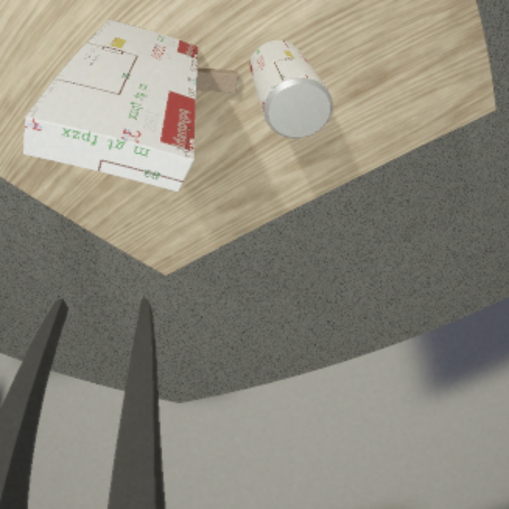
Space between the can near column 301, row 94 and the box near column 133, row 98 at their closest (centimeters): 6.3
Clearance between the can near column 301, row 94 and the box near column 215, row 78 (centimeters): 1.5
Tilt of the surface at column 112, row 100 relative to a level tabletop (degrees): 90
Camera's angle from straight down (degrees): 54
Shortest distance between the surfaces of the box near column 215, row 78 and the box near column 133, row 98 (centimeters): 0.6
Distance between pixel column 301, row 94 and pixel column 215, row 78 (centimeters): 13.4
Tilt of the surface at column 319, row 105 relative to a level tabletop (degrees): 1
